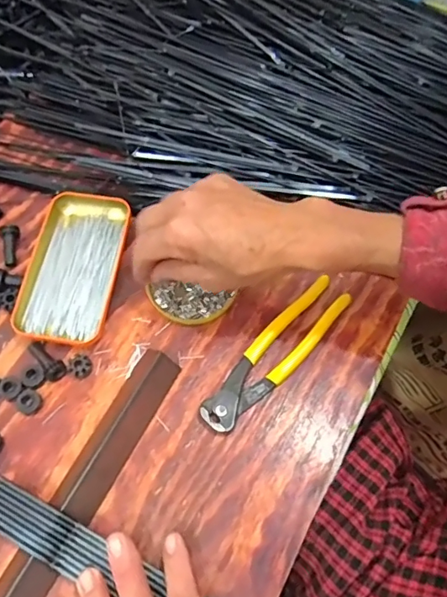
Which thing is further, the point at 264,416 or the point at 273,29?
the point at 273,29

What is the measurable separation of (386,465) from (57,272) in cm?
38.8

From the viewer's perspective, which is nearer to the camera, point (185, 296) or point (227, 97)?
point (185, 296)

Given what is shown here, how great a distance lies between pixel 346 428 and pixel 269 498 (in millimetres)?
86

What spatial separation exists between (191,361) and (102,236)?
0.15 meters

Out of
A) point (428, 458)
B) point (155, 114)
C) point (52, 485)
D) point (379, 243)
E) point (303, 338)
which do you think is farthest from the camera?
point (428, 458)

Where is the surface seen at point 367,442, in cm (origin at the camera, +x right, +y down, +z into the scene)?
(15.7, 15.7, 55.2)

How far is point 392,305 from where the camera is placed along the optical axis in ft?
1.49

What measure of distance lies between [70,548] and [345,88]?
482mm

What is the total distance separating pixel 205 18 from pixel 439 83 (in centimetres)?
25.7

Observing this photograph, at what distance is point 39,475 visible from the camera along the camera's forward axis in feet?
1.31

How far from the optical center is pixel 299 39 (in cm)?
52.3

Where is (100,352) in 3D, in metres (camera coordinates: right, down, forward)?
(-0.106, 0.046, 0.436)

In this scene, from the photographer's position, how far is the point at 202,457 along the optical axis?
0.40 m

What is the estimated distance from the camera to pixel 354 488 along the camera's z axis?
0.52 m

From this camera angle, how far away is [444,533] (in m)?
0.48

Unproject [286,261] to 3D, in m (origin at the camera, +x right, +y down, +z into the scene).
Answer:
(0.044, -0.026, 0.344)

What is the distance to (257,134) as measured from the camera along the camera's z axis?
1.614 ft

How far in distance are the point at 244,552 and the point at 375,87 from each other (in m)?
0.46

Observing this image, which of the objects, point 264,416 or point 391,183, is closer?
point 264,416

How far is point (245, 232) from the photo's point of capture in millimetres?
350

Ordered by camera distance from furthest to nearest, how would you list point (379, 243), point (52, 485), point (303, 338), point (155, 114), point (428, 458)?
point (428, 458)
point (155, 114)
point (303, 338)
point (52, 485)
point (379, 243)

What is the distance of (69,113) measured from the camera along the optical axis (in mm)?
528
